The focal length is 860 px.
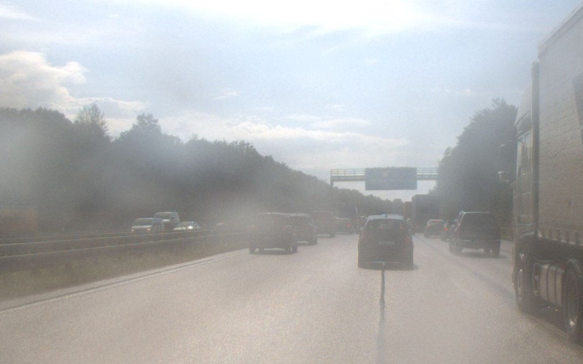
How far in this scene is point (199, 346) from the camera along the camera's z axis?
10.5m

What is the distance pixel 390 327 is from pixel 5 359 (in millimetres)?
5150

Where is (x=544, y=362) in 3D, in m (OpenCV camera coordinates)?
(2.79, 1.91, 9.26)

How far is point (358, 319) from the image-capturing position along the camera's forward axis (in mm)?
12813

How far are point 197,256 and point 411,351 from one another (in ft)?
73.5

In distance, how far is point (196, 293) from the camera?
17.7m

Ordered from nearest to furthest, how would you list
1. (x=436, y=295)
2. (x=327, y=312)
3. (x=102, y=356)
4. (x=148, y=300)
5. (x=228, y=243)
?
(x=102, y=356)
(x=327, y=312)
(x=148, y=300)
(x=436, y=295)
(x=228, y=243)

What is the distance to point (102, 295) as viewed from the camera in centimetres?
1703

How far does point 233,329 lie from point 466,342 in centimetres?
331

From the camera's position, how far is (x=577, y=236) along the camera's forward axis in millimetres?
10419

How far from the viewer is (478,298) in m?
16.6

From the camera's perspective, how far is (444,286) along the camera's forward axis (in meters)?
19.3

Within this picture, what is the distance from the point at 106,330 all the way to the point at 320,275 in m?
11.7

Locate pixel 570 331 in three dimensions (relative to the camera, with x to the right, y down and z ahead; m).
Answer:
(3.25, 1.66, 9.75)

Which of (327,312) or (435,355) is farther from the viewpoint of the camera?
(327,312)

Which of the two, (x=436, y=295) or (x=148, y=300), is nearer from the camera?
(x=148, y=300)

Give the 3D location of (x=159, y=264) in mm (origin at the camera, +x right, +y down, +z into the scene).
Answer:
(-3968, 2374, 26474)

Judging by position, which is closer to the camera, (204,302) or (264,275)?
(204,302)

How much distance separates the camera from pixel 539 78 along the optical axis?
1329cm

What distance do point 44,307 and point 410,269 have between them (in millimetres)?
13534

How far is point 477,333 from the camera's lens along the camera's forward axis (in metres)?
11.4

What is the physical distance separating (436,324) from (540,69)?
164 inches

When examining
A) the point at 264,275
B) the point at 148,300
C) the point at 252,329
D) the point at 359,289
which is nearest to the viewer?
the point at 252,329
